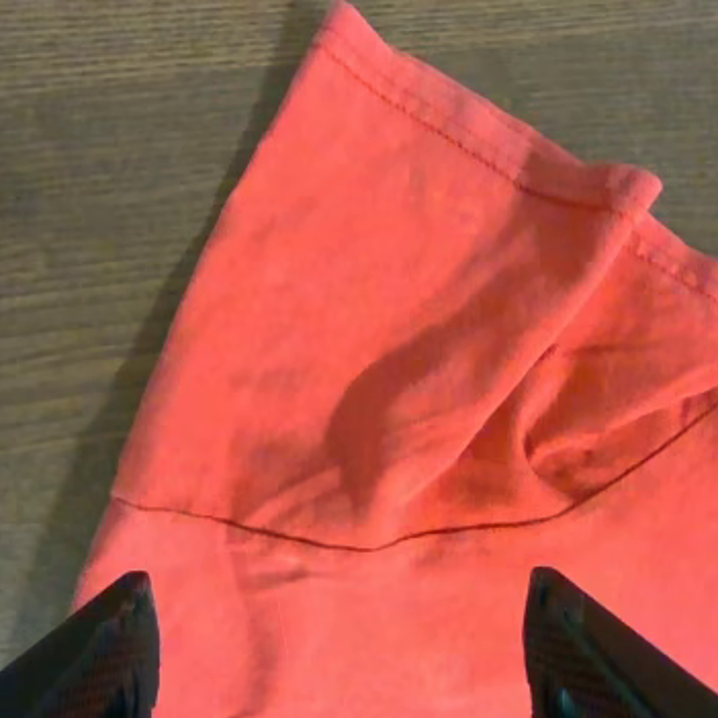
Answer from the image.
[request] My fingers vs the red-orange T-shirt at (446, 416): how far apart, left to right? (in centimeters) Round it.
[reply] right 3 cm
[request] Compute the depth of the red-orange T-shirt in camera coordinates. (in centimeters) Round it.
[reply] 22 cm
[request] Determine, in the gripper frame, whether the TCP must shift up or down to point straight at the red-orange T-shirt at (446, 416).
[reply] down
